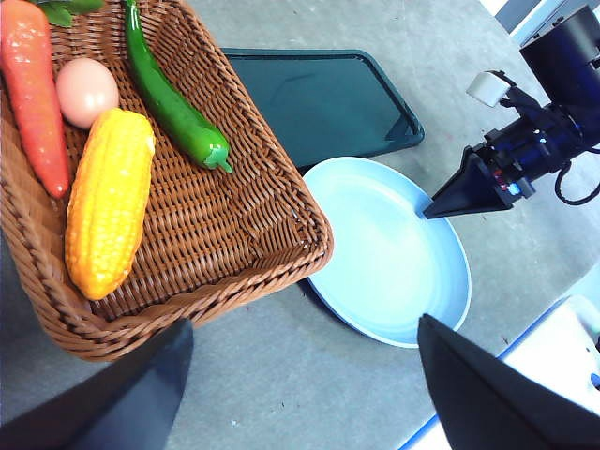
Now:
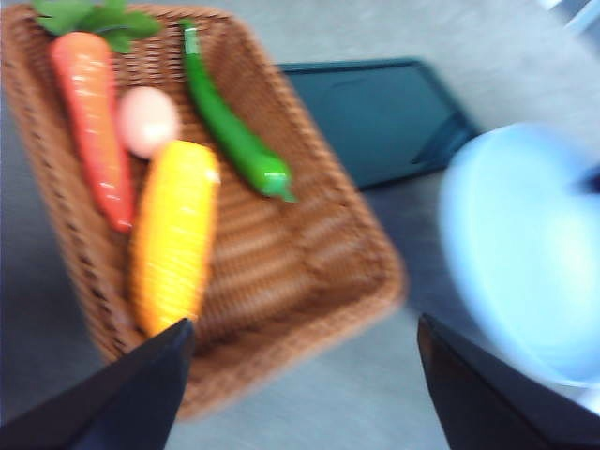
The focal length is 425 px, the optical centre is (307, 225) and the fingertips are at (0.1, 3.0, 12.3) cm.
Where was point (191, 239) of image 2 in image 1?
[127, 199]
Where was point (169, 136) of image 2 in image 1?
[109, 107]
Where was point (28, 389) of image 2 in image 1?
out of view
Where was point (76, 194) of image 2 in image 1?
[13, 158]
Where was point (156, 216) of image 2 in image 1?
[92, 178]
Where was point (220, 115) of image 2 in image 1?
[162, 90]
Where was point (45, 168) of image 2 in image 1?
out of view
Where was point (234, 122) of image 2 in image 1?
[176, 96]
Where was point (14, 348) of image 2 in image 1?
out of view
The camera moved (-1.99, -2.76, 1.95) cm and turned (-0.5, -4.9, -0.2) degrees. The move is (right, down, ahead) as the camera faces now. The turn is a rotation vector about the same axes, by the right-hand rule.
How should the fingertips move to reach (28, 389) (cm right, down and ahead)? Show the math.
Same point in image 1: out of view, so can't triangulate
Depth by eye ≈ 24.3 cm
Right of the camera = (x − centre x) × depth ÷ focal length = (28 − 307) × 24.3 ÷ 425 = -16.0 cm
Down from the camera = (y − centre y) × depth ÷ focal length = (389 − 225) × 24.3 ÷ 425 = 9.4 cm
From the fingertips = (right, down, depth) − fingertips = (-16.0, 9.4, 24.3) − (0.1, 3.0, 12.3) = (-16.1, 6.4, 12.0) cm
Between the fingers? no
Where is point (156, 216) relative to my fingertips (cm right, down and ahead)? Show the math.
Same point in image 1: (92, 178)
Lens distortion: small
Without the rotation = (92, 178) rotated by (0.5, 4.9, 0.2) degrees = (136, 175)
Parallax in y = 175 − 216 = -41 px
Pixels from centre = 175 − 225 = -50 px
Depth = (focal length × move down − pixels from centre × move ahead) ÷ parallax = (425 × (-2.76) − (-50) × 1.95) ÷ (-41) = (-1173 − (-97.5)) ÷ (-41) = -1075.5 ÷ (-41) = 26.2 cm
Right of the camera = (x − centre x) × depth ÷ focal length = (156 − 307) × 26.2 ÷ 425 = -9.3 cm
Down from the camera = (y − centre y) × depth ÷ focal length = (216 − 225) × 26.2 ÷ 425 = -0.6 cm
From the fingertips = (right, down, depth) − fingertips = (-9.3, -0.6, 26.2) − (0.1, 3.0, 12.3) = (-9.4, -3.6, 13.9) cm
Between the fingers? no
